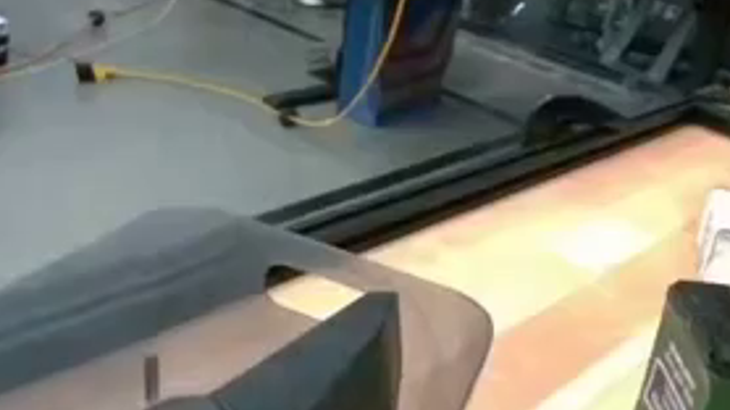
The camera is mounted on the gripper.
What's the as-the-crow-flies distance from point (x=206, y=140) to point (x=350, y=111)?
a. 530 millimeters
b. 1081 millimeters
a

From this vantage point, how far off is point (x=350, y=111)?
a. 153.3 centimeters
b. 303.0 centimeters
b

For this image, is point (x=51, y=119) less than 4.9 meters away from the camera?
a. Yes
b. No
a

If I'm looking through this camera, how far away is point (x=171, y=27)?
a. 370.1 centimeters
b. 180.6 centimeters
a

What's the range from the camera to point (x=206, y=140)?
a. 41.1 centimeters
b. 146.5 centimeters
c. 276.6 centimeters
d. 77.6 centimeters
c

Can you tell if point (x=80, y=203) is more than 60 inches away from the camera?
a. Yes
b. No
a

